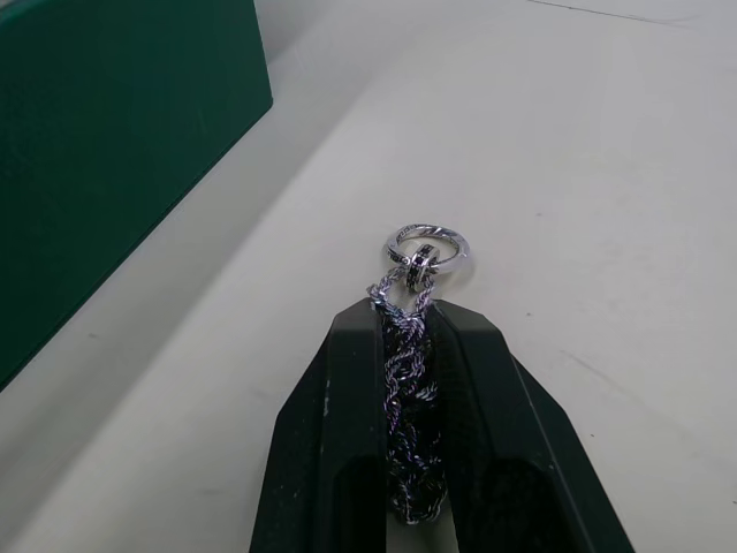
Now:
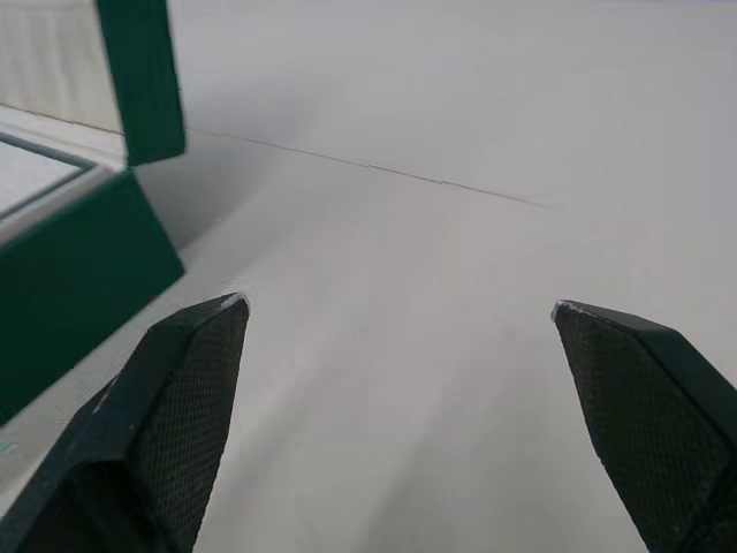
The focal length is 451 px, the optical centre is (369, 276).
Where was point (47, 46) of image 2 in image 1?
out of view
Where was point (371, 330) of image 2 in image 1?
[555, 149]
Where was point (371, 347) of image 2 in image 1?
[567, 167]
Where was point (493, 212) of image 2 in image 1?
[626, 24]
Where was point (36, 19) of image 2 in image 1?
out of view
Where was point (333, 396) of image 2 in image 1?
[556, 223]
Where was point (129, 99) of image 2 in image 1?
out of view
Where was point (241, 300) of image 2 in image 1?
on the gripper
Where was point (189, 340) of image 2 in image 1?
on the gripper
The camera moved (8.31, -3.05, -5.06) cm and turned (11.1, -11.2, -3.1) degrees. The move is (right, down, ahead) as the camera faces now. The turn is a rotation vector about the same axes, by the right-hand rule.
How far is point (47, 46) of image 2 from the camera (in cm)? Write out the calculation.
Match in image 1: out of view, so can't triangulate
Depth by eye ≈ 24.2 cm
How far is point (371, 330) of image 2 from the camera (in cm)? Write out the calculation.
Match in image 1: (555, 149)
Lens distortion: small
With the camera's turn undone = (555, 149) rotated by (-11.1, 11.2, 3.1) degrees = (665, 244)
Parallax in x = 665 − 371 = 294 px
Pixels from centre = 665 − 369 = 296 px
Depth = (focal length × move right − pixels from centre × move ahead) / parallax = (451 × 8.31 − 296 × (-5.06)) / 294 = (3747.81 − (-1497.76)) / 294 = 5245.57 / 294 = 17.8 cm
